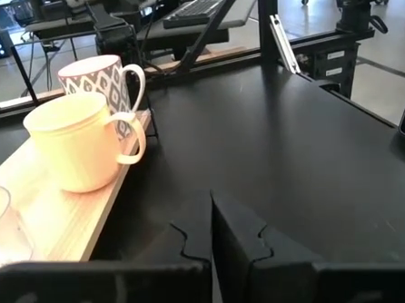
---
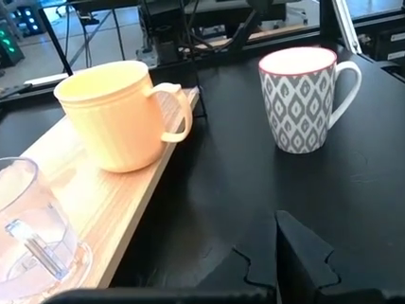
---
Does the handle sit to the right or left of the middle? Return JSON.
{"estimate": "right"}
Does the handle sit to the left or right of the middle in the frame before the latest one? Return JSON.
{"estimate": "left"}
